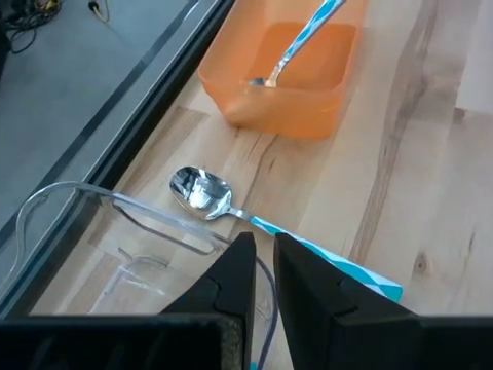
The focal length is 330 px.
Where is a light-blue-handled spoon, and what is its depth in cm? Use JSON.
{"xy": [200, 190], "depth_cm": 28.3}
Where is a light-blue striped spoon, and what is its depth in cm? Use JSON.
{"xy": [294, 47], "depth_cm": 32.3}
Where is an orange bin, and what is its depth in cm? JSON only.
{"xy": [294, 109], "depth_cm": 27.7}
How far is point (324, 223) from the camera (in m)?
0.268
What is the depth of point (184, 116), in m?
0.361
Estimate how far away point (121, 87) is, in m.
1.753
